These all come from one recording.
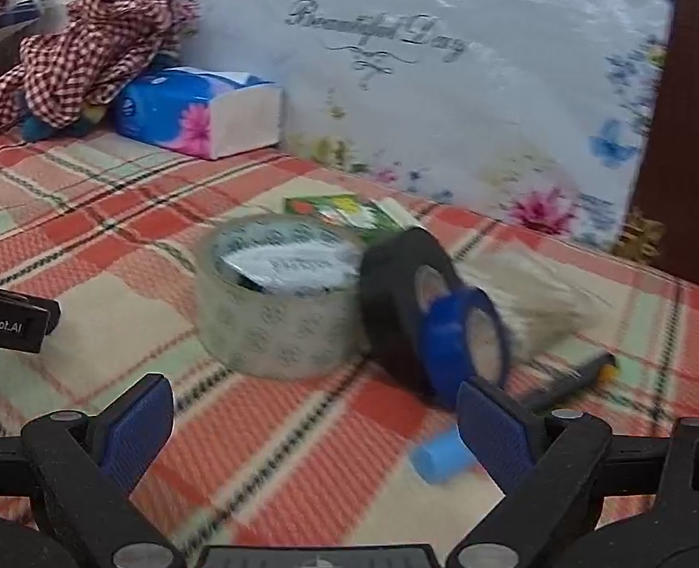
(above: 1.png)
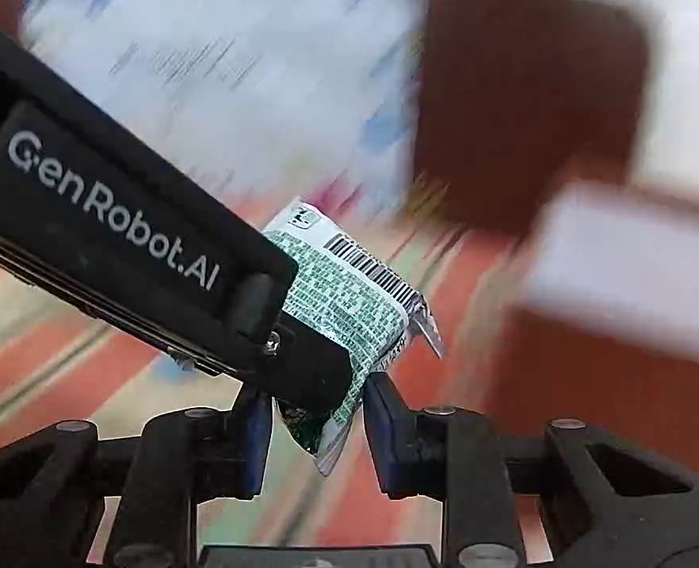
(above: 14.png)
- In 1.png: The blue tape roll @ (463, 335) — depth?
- It's roughly 25.3 cm from the lens.
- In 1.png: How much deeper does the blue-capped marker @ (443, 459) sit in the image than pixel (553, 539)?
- Approximately 16.3 cm.
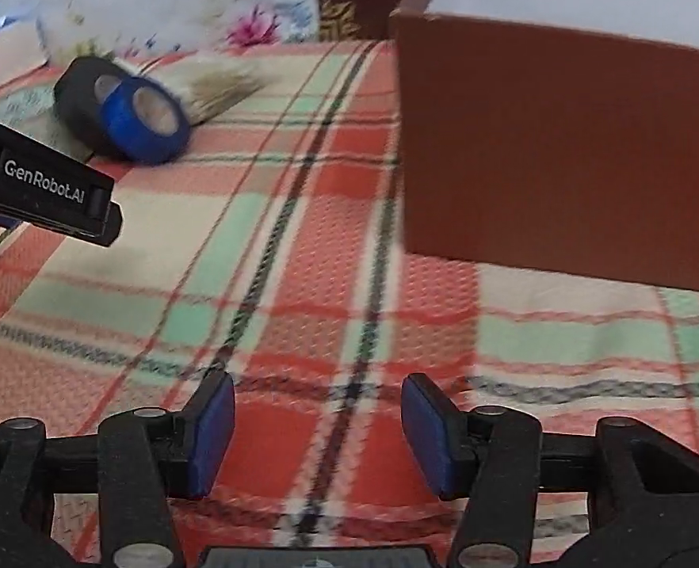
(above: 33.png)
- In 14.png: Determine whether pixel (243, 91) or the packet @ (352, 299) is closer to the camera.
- I'd say the packet @ (352, 299).
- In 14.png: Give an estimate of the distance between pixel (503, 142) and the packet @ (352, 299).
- ~39.3 cm
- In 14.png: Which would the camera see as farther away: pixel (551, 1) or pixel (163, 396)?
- The farther one is pixel (551, 1).
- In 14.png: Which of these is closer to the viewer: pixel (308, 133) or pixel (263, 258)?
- The closer one is pixel (263, 258).
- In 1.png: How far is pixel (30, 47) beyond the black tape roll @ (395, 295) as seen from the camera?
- Pixel (30, 47) is farther by 20.8 cm.
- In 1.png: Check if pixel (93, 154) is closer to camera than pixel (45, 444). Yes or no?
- No.
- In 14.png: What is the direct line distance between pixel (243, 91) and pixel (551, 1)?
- ~29.9 cm
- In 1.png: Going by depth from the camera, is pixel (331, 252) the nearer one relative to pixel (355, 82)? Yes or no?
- Yes.
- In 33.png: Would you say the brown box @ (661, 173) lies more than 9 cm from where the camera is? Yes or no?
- Yes.
